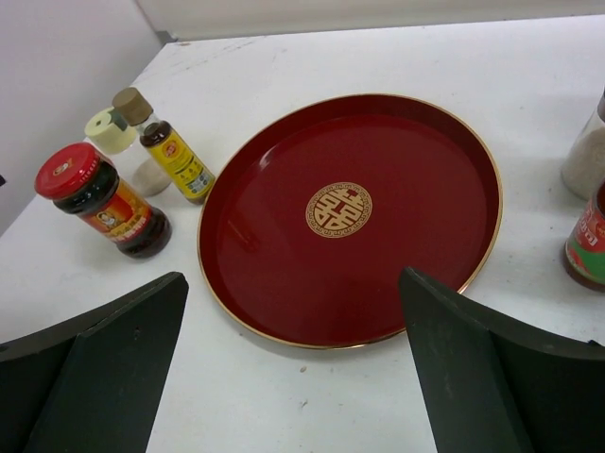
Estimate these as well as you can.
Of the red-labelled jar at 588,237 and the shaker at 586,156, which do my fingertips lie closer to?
red-labelled jar
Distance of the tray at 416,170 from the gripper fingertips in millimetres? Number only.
278
